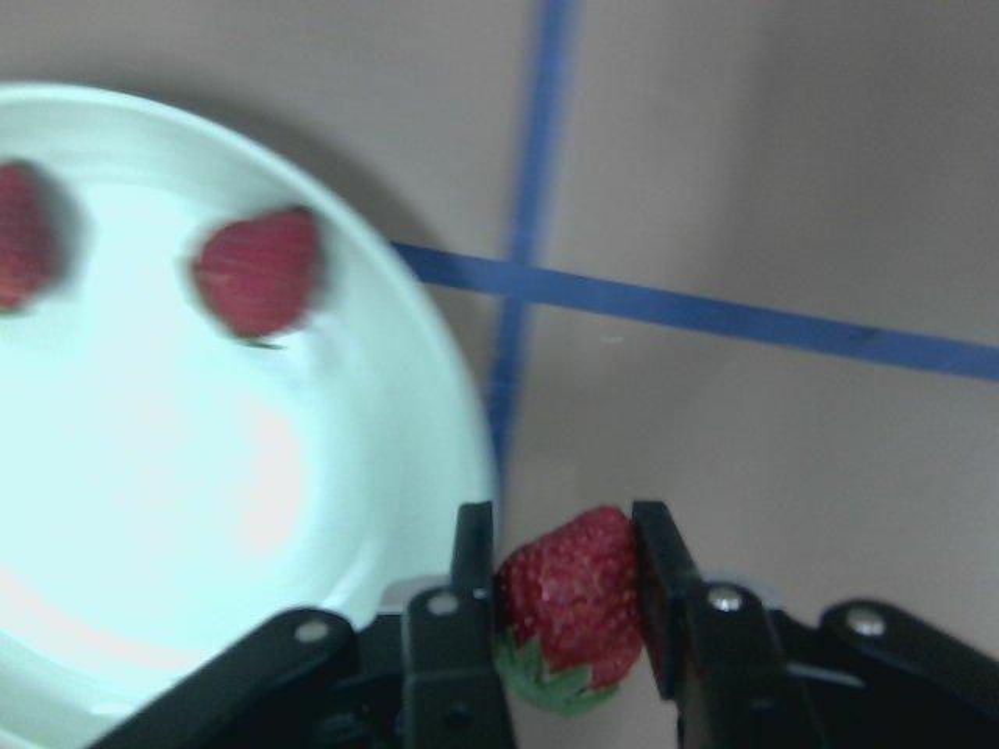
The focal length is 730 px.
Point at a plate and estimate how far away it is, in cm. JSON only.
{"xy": [203, 482], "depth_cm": 20.8}
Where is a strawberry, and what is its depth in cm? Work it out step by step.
Location: (567, 585)
Endpoints: (561, 527), (573, 712)
Span in pixels = sqrt((573 - 561)^2 + (712 - 527)^2) = 185 px
Physical span: about 3.5 cm
Depth = focal length * physical span / span in pixels = 730 * 3.5 / 185 = 13.8 cm
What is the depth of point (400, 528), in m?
0.201
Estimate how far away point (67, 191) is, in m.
0.185
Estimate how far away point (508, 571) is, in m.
0.144
